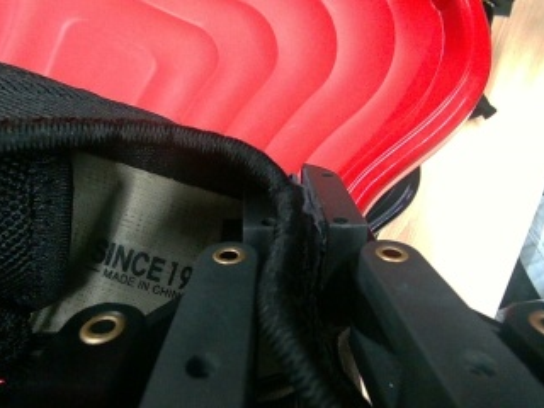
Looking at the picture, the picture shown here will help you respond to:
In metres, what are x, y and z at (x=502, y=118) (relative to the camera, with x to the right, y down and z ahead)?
(0.279, -0.104, 0.453)

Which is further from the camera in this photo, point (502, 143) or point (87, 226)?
point (502, 143)

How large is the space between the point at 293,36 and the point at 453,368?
155mm

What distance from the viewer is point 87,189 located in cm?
12.7

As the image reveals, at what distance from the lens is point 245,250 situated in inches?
3.23

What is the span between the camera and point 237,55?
0.167 metres

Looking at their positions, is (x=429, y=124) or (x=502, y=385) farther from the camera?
(x=429, y=124)

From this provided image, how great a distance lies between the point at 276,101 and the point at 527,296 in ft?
1.524

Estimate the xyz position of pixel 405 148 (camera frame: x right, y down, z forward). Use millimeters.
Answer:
(60, -25, 167)

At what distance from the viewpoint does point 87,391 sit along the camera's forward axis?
0.048 meters

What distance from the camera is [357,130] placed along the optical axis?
0.560 ft

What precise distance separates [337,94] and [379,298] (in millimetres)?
123

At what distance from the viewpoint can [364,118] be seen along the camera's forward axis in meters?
0.171

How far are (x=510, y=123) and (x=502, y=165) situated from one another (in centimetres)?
5.4

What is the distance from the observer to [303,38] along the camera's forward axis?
17.0 centimetres

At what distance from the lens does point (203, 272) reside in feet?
0.243

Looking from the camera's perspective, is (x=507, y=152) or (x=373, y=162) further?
(x=507, y=152)
